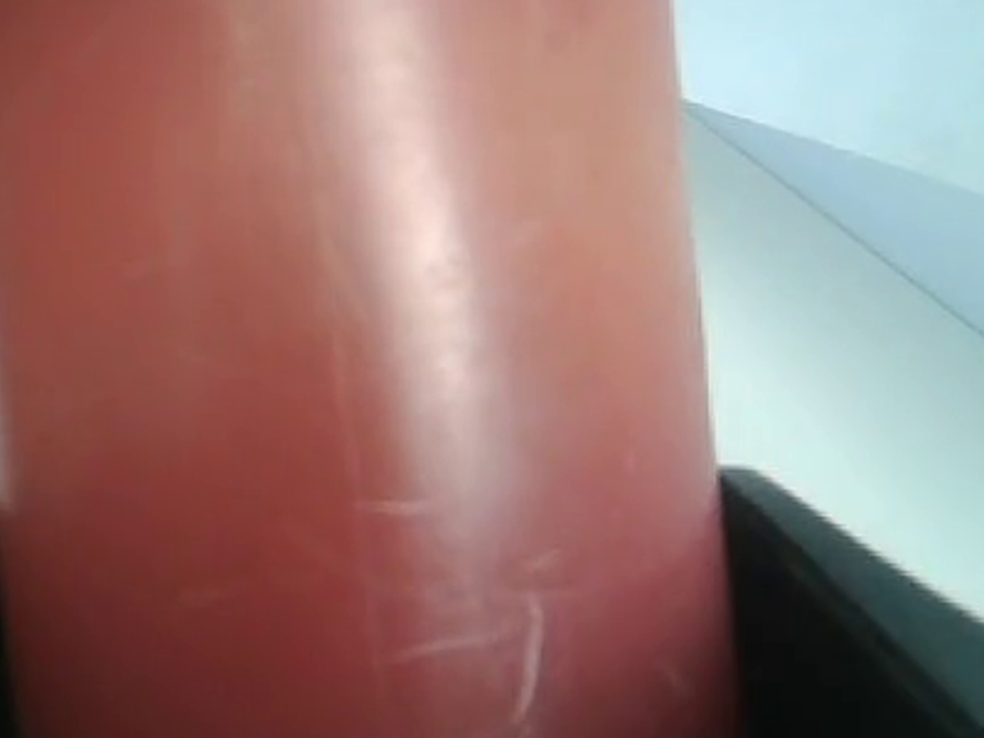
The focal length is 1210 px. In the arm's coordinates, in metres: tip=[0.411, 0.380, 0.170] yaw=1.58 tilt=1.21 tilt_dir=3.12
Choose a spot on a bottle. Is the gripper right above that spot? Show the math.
Bottle: at (338, 377)
Going straight down, the gripper lands at: (361, 617)
Error right in the picture ≈ -0.006 m
Error up in the picture ≈ -0.010 m (measured in the arm's xy plane; from this camera angle, the point appears above the landing spot)
Picture right, in the arm's axes = (cos(yaw), sin(yaw)) = (cos(1.58), sin(1.58)) = (-0.009, 1.000)
Picture up, in the arm's axes = (-sin(yaw), cos(yaw)) = (-1.000, -0.009)
Move = error right × picture right + error up × picture up = -0.006 × (-0.009, 1.000) + (-0.010) × (-1.000, -0.009) = (0.010, -0.006) m
Goal = tip + move = (0.411, 0.380) + (0.010, -0.006) = (0.421, 0.374) m
Distance to move = √(0.010² + (-0.006)²) = 0.012 m
Lined up (within 0.02 m)? 0.012 < 0.02, so yes
